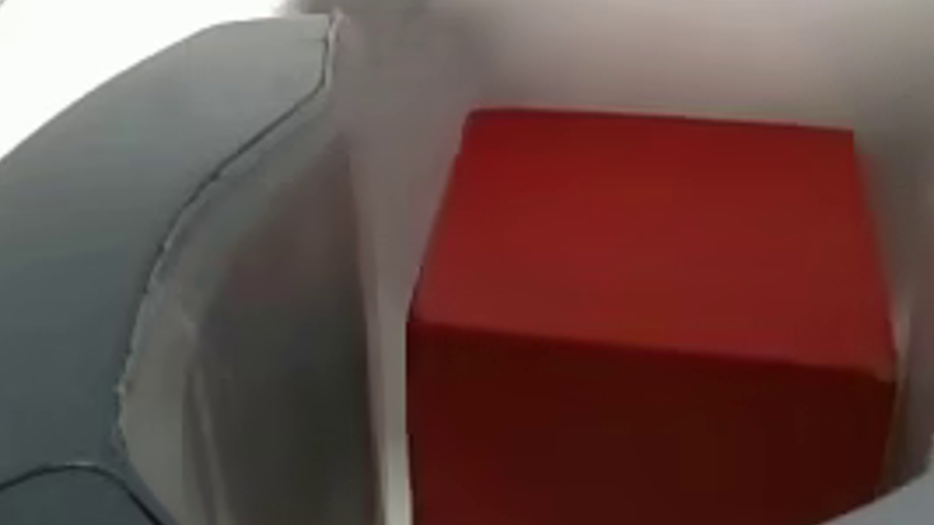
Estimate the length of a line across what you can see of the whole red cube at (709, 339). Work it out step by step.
True size ≈ 3.9 cm
Opposite edges: (407, 339), (890, 339)
Apparent size = 890 − 407 = 483 px
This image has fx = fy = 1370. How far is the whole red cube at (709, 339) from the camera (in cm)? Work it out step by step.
Distance from the camera = focal length × true size ÷ apparent size = 1370 × 3.9 ÷ 483 = 11.1 cm
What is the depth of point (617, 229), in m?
0.13
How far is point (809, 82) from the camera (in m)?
0.14
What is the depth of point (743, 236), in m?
0.12
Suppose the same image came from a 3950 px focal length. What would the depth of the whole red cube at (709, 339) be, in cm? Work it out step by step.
Distance from the camera = focal length × true size ÷ apparent size = 3950 × 3.9 ÷ 483 = 31.9 cm
